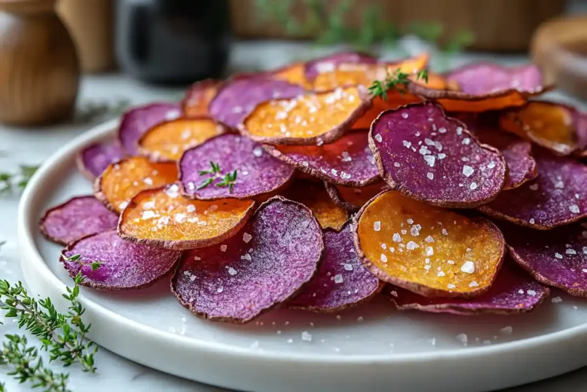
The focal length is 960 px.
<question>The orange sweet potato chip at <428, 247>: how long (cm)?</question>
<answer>5.4</answer>
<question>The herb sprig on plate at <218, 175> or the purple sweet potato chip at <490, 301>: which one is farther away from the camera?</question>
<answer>herb sprig on plate</answer>
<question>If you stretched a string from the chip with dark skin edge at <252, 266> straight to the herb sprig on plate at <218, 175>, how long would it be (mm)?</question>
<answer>51</answer>
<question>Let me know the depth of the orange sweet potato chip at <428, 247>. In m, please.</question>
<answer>0.346</answer>
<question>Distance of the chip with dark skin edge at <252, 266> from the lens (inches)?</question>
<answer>13.7</answer>
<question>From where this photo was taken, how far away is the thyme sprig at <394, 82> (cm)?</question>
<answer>38.9</answer>
